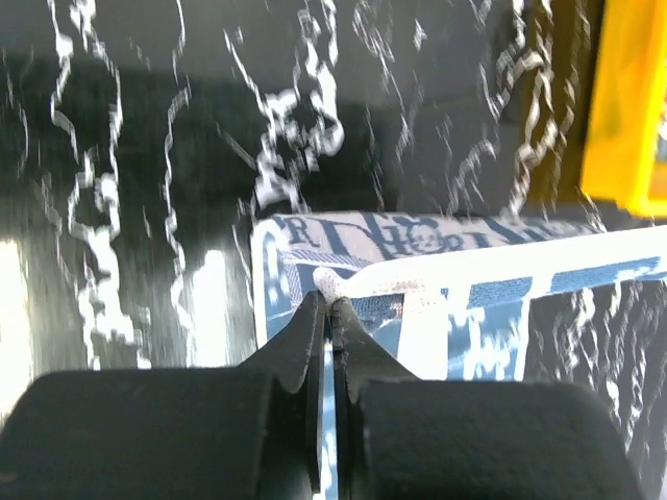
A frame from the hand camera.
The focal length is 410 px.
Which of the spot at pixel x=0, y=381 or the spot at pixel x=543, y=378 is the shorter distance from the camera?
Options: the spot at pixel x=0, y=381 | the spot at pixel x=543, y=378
the spot at pixel x=0, y=381
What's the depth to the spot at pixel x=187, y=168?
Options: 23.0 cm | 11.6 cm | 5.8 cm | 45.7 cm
23.0 cm
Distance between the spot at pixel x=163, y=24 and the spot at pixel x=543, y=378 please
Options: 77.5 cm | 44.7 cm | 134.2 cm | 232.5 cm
44.7 cm
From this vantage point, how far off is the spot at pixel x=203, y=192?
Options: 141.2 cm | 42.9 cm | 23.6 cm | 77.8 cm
23.6 cm
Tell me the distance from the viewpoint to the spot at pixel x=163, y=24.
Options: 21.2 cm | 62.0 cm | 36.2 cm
21.2 cm
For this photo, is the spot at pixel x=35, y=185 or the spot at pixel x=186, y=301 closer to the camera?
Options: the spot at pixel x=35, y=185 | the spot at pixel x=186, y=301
the spot at pixel x=35, y=185
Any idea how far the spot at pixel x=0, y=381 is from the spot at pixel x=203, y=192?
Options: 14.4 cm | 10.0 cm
14.4 cm
